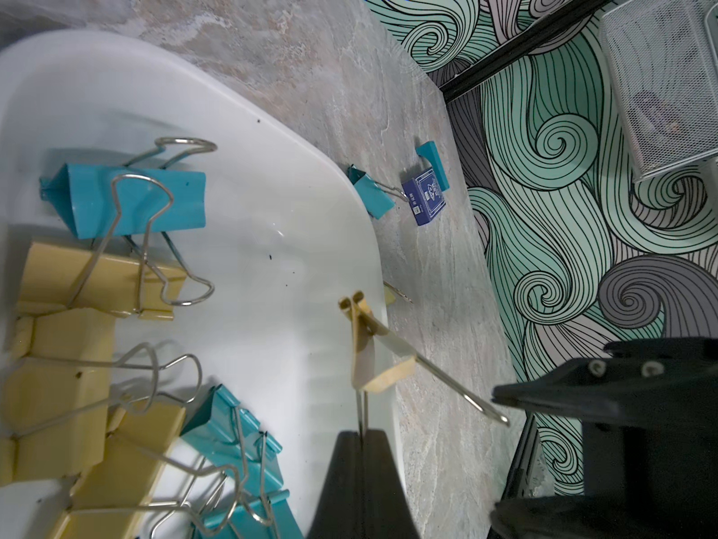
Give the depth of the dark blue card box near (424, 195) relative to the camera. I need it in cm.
Approximately 40.9 centimetres.
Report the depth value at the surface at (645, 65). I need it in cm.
Approximately 50.4 centimetres.
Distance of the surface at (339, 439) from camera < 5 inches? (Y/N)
Y.
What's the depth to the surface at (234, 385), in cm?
Approximately 16.2 centimetres.
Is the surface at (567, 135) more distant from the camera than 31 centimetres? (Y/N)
Y.
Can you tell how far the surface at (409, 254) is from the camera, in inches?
Approximately 14.8 inches.
